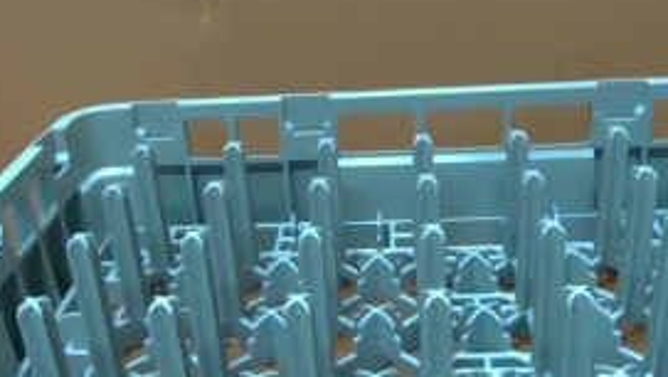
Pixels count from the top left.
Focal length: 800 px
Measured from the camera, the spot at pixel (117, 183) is 19.4 inches away.
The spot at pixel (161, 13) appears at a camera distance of 23.2 inches.
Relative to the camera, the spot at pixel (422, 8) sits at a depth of 22.7 inches.
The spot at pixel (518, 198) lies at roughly 19.0 inches from the camera.
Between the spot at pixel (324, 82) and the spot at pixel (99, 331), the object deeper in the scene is the spot at pixel (324, 82).
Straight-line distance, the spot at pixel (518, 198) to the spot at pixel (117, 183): 9.7 inches.
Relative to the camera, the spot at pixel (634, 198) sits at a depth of 17.2 inches.
